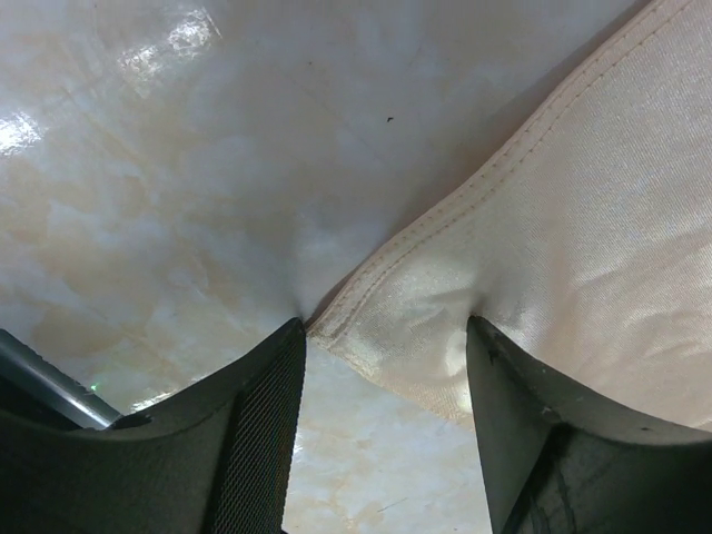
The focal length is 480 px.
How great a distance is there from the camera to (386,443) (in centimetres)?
19.8

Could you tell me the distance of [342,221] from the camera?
0.419 ft

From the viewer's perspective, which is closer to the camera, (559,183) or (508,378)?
(508,378)

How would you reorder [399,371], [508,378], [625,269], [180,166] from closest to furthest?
[508,378], [180,166], [625,269], [399,371]

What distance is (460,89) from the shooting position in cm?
10.6

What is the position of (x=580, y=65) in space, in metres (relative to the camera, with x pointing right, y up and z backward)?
(0.049, 0.045, -0.102)

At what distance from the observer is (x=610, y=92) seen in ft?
0.349

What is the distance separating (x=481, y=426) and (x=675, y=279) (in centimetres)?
7.9

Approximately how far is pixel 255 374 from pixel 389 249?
53mm

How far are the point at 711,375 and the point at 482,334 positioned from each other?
0.383ft

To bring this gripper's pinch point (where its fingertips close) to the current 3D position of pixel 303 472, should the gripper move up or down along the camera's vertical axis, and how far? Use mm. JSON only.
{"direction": "down", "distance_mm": 70}

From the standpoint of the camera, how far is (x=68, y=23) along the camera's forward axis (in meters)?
0.097

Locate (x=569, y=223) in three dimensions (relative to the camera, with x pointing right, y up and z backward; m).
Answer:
(0.059, 0.012, -0.129)

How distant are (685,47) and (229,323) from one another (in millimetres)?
138

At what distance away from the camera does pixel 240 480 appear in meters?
0.087

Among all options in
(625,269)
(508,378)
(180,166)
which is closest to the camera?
(508,378)

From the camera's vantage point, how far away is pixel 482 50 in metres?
0.100

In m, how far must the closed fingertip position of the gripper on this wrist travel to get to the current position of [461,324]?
0.025

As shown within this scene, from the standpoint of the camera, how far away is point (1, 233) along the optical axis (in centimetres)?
12.8

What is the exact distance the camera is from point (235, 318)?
0.149m

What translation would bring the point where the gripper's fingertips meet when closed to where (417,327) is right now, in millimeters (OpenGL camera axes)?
(10, 0, -5)

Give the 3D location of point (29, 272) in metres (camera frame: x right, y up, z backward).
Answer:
(-0.089, -0.001, -0.136)

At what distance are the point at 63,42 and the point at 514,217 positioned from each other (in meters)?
0.110

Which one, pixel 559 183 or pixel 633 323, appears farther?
pixel 633 323

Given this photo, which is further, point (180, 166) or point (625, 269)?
point (625, 269)

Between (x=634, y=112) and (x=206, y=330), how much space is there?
0.437 ft

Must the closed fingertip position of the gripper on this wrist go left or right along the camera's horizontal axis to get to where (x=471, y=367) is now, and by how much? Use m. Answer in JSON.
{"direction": "right", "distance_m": 0.024}
